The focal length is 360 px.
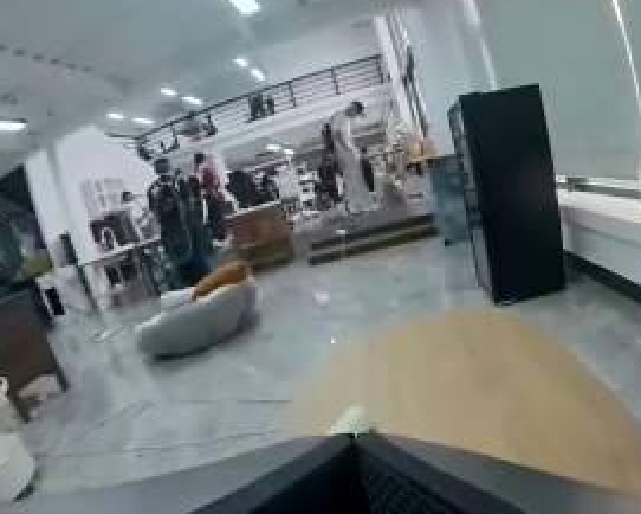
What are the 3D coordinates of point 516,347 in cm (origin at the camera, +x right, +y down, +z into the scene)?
(34.4, 16.1, 56.5)

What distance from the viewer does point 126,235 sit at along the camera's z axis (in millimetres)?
4681

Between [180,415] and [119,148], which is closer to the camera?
[180,415]

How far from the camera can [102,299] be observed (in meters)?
4.517

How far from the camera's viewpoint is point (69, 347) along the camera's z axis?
3181mm

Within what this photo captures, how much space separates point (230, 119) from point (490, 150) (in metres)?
4.288

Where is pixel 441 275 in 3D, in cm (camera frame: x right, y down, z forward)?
(80.8, 12.9, 231.1)

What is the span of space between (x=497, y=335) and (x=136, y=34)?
12.788 ft

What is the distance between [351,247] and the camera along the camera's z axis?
12.193 ft

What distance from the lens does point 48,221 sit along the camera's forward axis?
4511mm

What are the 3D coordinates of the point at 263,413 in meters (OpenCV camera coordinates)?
(-0.236, 0.626, 1.378)

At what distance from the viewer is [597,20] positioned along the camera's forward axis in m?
1.165

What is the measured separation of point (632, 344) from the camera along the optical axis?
38.74 inches

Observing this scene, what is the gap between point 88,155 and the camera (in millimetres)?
4717

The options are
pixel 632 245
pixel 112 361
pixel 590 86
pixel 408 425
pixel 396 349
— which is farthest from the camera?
pixel 112 361

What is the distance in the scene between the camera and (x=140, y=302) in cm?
439.3

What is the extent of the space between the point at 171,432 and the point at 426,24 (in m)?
4.128

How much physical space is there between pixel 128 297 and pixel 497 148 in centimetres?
469.8

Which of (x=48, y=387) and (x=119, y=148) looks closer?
(x=48, y=387)

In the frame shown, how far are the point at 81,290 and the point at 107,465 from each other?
3908 mm

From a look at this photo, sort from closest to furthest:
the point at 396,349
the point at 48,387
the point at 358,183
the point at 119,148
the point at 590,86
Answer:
the point at 396,349 < the point at 590,86 < the point at 48,387 < the point at 358,183 < the point at 119,148

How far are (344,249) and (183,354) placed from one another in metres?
1.995

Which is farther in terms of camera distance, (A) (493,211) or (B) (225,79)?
(B) (225,79)
